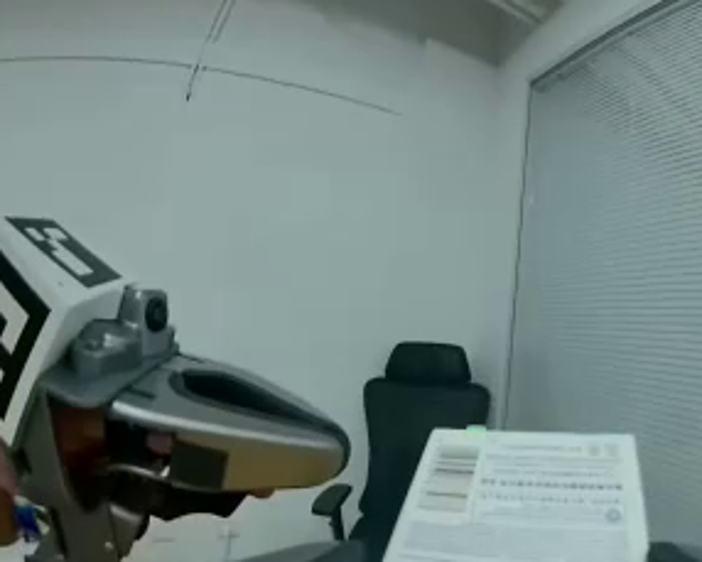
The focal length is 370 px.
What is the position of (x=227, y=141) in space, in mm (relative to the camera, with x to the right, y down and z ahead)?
(-499, -546, 1535)

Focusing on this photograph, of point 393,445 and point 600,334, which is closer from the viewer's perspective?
point 600,334

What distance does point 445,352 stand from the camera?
58.97 inches

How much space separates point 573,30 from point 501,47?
0.582 meters

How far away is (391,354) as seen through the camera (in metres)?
1.541

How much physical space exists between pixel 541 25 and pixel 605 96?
707 mm

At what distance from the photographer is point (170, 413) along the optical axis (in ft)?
0.440

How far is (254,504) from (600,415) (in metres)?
1.378

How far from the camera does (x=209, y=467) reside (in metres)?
0.137

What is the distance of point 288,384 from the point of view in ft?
4.880

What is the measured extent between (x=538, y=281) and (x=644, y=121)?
2.256 ft

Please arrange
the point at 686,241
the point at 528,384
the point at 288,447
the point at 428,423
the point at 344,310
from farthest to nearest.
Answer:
the point at 344,310 > the point at 428,423 > the point at 528,384 > the point at 686,241 > the point at 288,447

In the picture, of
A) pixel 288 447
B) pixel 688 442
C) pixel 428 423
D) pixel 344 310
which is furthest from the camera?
pixel 344 310

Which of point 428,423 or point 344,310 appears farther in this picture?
point 344,310

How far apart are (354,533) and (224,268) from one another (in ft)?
3.558

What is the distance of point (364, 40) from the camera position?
1.684 m

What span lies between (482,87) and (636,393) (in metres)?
1.665

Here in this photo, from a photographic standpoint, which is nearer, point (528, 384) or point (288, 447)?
point (288, 447)

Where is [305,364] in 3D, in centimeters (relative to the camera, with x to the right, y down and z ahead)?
(-18.8, 32.3, 150.7)

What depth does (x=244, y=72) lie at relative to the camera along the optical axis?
1.572 m

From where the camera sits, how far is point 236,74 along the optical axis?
1.565m

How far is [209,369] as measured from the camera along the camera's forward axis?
18.8cm

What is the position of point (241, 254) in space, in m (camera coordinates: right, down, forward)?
(-0.415, -0.106, 1.506)
